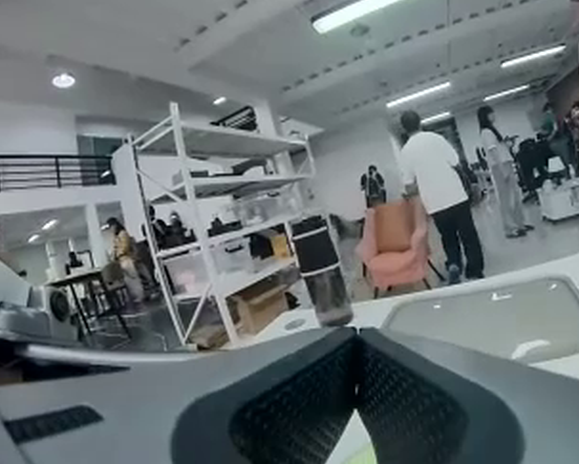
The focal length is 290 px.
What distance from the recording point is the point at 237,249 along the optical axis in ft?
7.290

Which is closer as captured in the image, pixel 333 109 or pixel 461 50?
pixel 461 50

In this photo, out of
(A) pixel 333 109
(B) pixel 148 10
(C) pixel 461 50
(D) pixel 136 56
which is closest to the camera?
(B) pixel 148 10

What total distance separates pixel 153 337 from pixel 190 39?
2.855 meters

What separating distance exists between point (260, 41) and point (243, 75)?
0.740 meters

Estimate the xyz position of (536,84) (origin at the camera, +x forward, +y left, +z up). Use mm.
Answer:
(3523, -4367, 2587)

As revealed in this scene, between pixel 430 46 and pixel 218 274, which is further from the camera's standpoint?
pixel 430 46

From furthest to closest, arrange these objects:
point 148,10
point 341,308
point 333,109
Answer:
point 333,109 > point 148,10 > point 341,308

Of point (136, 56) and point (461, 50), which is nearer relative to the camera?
point (136, 56)

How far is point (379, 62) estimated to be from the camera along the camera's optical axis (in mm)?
3347

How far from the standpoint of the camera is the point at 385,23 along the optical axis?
265.1cm

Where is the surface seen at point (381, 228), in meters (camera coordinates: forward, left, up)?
(2.584, -0.841, 0.023)

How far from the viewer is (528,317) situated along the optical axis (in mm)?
367

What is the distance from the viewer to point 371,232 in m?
2.612

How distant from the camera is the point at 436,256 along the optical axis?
10.352ft

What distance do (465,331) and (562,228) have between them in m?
3.211

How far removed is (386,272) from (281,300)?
3.034 feet

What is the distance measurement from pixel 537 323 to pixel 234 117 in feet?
23.523

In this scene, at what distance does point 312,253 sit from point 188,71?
2.960 metres

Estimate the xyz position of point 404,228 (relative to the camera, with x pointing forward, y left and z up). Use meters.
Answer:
(2.427, -1.008, 0.016)

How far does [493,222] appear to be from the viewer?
3563 mm

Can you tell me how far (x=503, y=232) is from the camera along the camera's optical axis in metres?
3.010

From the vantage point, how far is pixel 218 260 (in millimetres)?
2109
